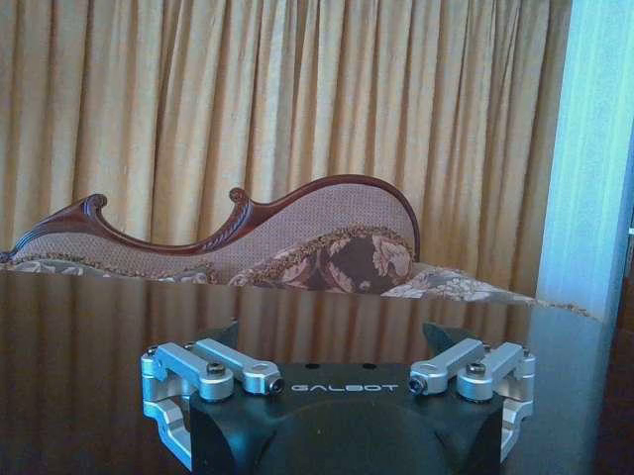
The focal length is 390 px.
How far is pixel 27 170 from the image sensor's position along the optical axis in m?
1.96

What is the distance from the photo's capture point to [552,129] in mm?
2344

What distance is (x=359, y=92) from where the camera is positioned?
219.3cm

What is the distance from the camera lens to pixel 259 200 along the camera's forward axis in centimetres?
209.3

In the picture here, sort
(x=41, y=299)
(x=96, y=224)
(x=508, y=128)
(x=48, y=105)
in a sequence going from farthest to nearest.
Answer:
1. (x=508, y=128)
2. (x=48, y=105)
3. (x=96, y=224)
4. (x=41, y=299)

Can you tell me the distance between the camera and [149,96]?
199.6cm

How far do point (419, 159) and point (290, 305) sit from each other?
2028 millimetres

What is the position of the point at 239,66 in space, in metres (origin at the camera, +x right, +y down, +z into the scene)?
(-0.398, -0.929, 2.066)

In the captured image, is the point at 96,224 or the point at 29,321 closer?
the point at 29,321

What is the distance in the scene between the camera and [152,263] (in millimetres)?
1485

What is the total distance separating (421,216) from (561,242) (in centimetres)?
71.7

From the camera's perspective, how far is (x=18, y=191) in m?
1.97

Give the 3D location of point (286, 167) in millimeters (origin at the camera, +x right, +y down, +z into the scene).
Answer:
(-148, -402, 2157)

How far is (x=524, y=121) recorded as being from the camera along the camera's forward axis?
2326 millimetres

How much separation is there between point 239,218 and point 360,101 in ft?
3.50

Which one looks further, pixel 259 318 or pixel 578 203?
pixel 578 203

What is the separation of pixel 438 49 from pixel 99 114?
1.91 m

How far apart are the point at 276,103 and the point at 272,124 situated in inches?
4.49

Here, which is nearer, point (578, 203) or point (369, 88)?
point (578, 203)

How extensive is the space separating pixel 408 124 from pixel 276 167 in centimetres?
81.7

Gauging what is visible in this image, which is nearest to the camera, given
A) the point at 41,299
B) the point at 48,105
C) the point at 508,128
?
the point at 41,299

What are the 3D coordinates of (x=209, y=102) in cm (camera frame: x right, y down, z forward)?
(-55.4, -73.4, 205.6)

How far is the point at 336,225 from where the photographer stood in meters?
1.59
